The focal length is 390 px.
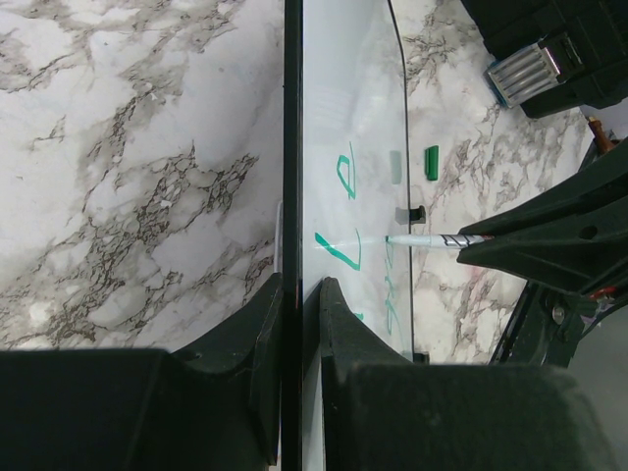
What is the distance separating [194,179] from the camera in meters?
0.31

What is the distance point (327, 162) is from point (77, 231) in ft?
0.68

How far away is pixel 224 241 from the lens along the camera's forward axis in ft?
1.05

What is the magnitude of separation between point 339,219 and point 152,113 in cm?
21.2

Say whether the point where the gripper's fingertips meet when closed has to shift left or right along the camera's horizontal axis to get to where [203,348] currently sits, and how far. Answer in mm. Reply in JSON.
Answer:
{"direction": "left", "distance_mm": 17}

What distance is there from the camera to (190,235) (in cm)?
30.8

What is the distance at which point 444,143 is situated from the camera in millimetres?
478

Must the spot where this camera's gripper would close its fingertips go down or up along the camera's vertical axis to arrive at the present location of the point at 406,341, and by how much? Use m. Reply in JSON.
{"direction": "down", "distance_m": 0.077}

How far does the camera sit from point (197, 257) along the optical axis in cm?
30.9

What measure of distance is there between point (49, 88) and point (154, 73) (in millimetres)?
74

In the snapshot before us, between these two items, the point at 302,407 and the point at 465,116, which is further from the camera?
the point at 465,116

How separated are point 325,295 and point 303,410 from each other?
0.116 feet

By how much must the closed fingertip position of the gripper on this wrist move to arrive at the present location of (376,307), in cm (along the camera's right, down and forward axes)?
(4.3, 2.3, 8.8)

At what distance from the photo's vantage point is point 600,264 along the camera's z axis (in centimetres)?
22.6

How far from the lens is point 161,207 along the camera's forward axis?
0.978 feet

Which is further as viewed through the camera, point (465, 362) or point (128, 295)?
point (465, 362)

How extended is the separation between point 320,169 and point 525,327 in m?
0.49

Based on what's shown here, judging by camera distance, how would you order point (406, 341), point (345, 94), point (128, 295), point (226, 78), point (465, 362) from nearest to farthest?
point (345, 94), point (128, 295), point (226, 78), point (406, 341), point (465, 362)

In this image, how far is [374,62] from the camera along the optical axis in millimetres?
265

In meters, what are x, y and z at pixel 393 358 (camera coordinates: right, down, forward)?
(0.015, 0.023, 0.075)

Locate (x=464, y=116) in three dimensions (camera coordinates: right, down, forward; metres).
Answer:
(0.196, -0.164, 0.505)

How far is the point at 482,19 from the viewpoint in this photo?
52.7cm

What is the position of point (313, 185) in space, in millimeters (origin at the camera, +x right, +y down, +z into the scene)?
(-1, -20, 142)

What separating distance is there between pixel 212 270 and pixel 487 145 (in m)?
0.41

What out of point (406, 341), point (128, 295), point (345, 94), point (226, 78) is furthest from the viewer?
point (406, 341)

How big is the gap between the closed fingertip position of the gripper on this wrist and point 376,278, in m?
0.10

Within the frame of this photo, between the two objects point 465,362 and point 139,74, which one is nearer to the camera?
point 139,74
